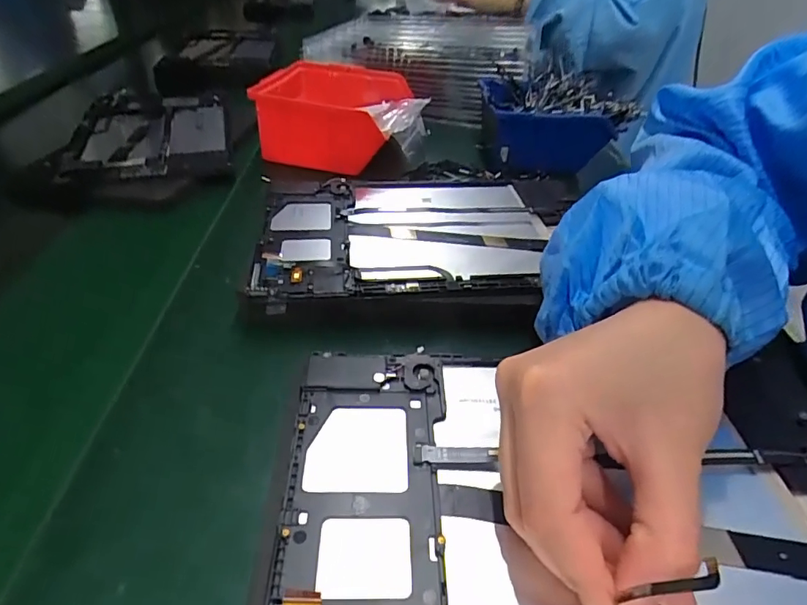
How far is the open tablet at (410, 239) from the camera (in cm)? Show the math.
Opposite edges: (255, 250), (548, 237)
Real size ≈ 21.2 cm
Apparent size = sqrt((548 - 255)^2 + (250 - 237)^2) = 293 px
Focal length ≈ 500 px
Distance from the camera = focal length * real size / apparent size = 500 * 21.2 / 293 = 36.2 cm
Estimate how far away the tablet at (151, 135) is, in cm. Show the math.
Opposite edges: (51, 157), (231, 151)
Real size ≈ 18.8 cm
Apparent size = sqrt((231 - 51)^2 + (157 - 151)^2) = 180 px
Distance from the camera = focal length * real size / apparent size = 500 * 18.8 / 180 = 52.2 cm
